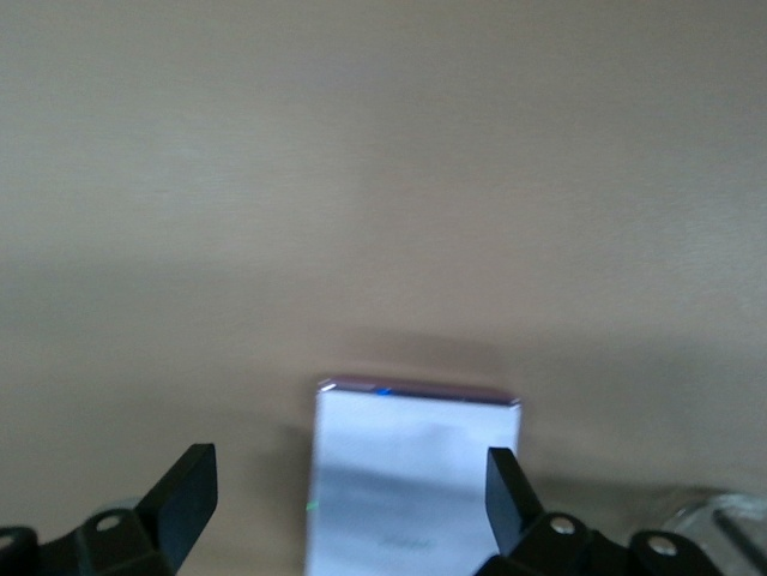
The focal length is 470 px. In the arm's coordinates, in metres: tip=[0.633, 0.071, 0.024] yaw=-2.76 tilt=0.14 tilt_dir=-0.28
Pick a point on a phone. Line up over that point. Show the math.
Phone: at (396, 507)
Where the gripper would land: (361, 445)
Error right in the picture ≈ 0.013 m
Error up in the picture ≈ -0.024 m
Picture right, in the arm's axes = (cos(yaw), sin(yaw)) = (cos(-2.76), sin(-2.76)) = (-0.928, -0.372)
Picture up, in the arm's axes = (-sin(yaw), cos(yaw)) = (0.372, -0.928)
Move = error right × picture right + error up × picture up = 0.013 × (-0.928, -0.372) + (-0.024) × (0.372, -0.928) = (-0.021, 0.017) m
New position = tip + move = (0.633, 0.071) + (-0.021, 0.017) = (0.612, 0.088) m
Distance to move = √((-0.021)² + 0.017²) = 0.027 m
Lined up before moving (within 0.02 m)? 0.027 ≥ 0.02, so no
